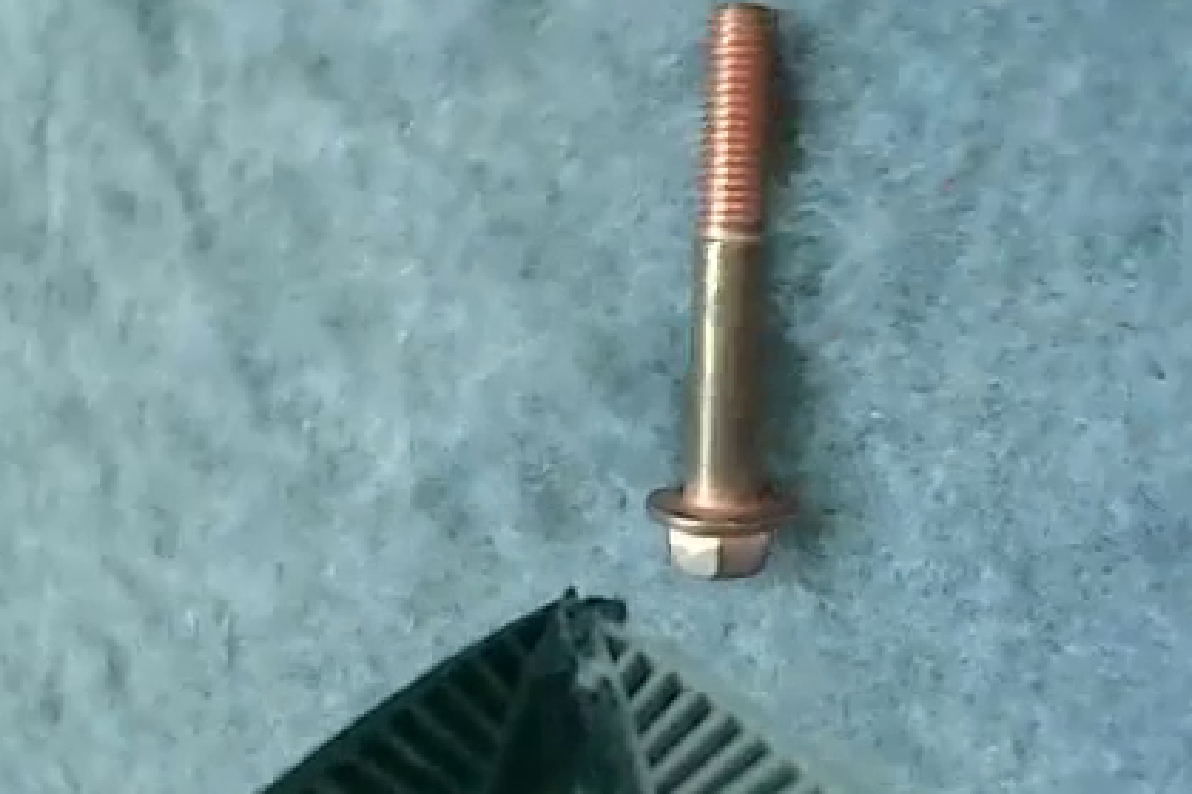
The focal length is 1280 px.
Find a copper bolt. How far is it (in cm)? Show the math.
Position in the image: (718, 305)
Edge pixels: (719, 7), (719, 576)
Size in pixels = 576 − 7 = 569 px
Actual size ≈ 7.5 cm
Depth = focal length × actual size / size in pixels = 1280 × 7.5 / 569 = 16.9 cm
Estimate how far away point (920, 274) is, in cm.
17.1
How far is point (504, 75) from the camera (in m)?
0.177
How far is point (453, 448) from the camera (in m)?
0.197
